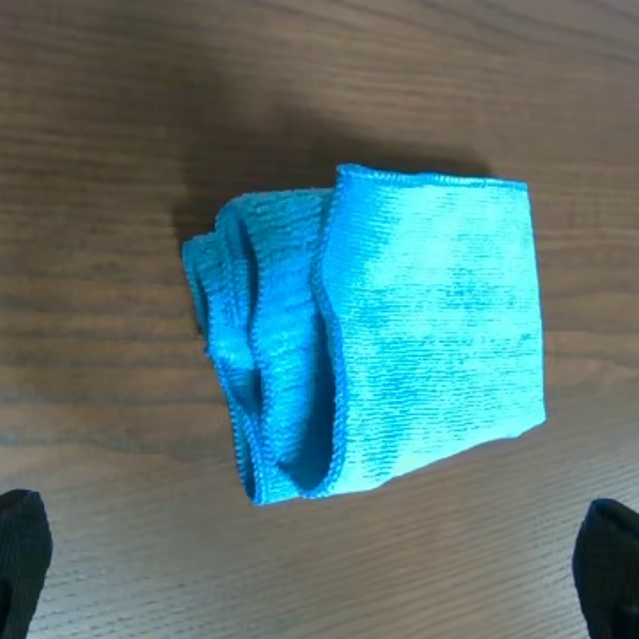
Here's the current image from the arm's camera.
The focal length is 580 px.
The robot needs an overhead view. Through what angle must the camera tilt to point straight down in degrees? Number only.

26

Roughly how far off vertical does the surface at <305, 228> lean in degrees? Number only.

84

